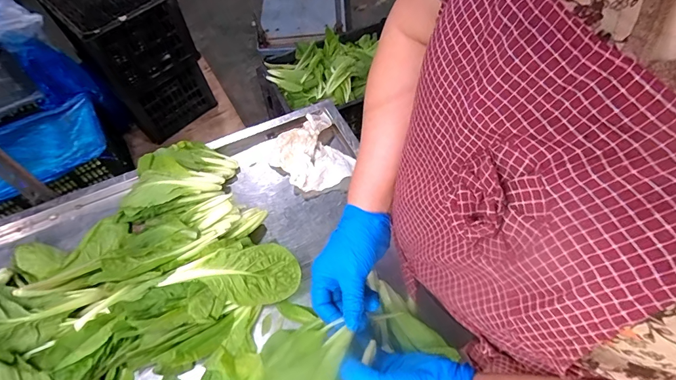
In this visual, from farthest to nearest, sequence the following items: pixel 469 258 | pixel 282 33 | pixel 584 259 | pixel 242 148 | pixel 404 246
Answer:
pixel 282 33, pixel 242 148, pixel 404 246, pixel 469 258, pixel 584 259

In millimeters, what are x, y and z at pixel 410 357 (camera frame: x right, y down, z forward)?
(73, 171, 391)

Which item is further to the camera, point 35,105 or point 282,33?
point 282,33

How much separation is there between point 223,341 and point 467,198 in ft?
1.25

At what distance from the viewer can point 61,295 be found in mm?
472

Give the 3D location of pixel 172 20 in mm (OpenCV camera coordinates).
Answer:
(-537, -549, 1167)

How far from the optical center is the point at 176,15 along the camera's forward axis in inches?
46.10

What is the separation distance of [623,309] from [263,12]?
1.89 m

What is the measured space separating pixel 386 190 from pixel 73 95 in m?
1.25

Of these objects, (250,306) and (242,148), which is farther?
(242,148)

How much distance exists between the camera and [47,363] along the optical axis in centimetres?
44.1

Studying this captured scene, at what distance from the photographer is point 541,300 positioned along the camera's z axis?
0.24 m

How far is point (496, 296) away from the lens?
279 millimetres

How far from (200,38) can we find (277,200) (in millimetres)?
1575

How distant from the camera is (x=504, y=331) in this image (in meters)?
0.27

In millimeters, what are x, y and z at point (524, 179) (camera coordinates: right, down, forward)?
(114, -7, 233)

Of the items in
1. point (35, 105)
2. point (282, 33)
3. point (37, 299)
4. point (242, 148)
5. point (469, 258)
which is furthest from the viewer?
point (282, 33)

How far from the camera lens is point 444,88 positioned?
0.27 meters

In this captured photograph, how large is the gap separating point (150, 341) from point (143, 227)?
0.653ft

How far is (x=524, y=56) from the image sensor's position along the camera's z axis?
21.1 cm

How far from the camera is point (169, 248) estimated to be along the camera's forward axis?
493mm

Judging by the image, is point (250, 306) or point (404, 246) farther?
point (250, 306)

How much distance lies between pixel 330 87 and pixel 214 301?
2.367ft
